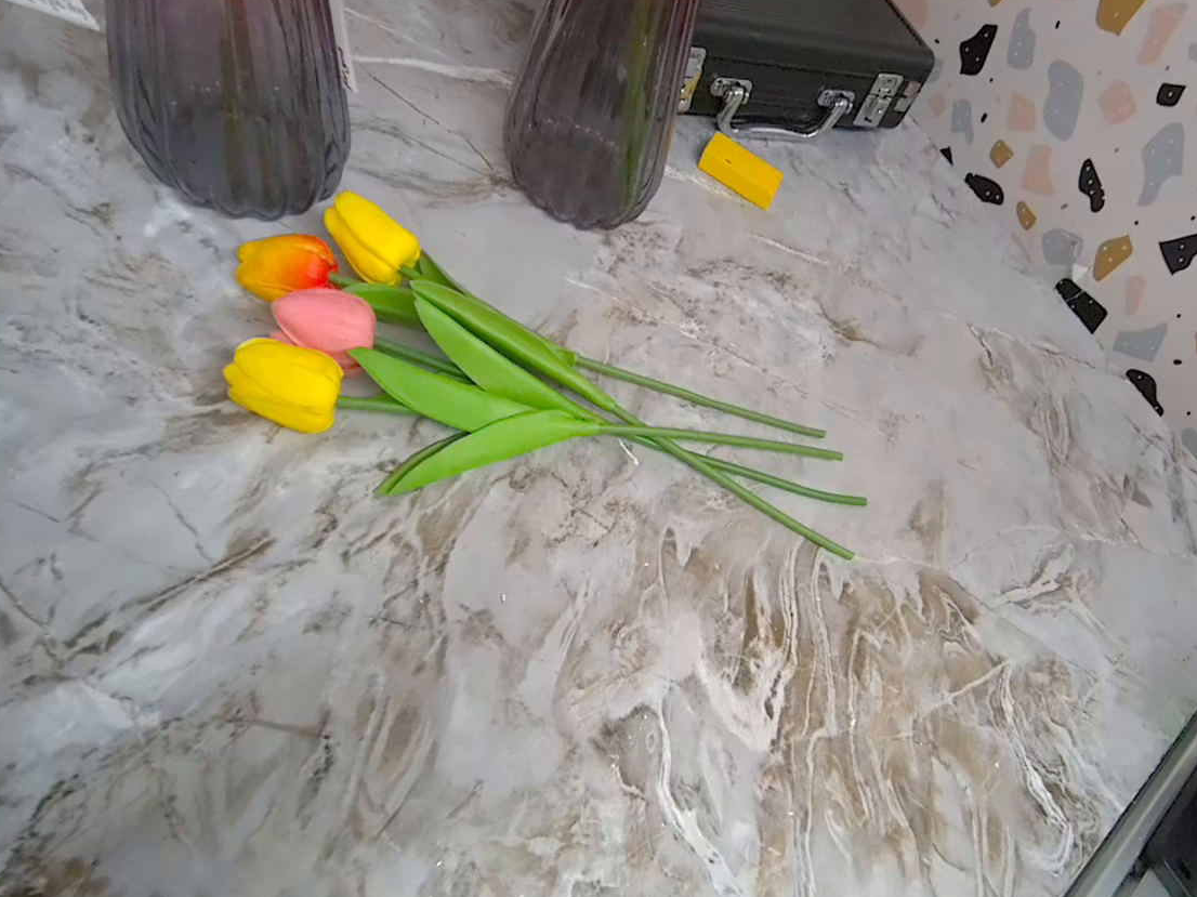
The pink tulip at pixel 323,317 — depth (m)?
Approximately 0.320 m
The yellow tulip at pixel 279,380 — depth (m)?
Approximately 0.307 m
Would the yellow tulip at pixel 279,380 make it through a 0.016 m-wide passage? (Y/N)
N
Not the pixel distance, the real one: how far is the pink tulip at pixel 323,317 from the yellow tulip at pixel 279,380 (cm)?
Approximately 3.3 cm
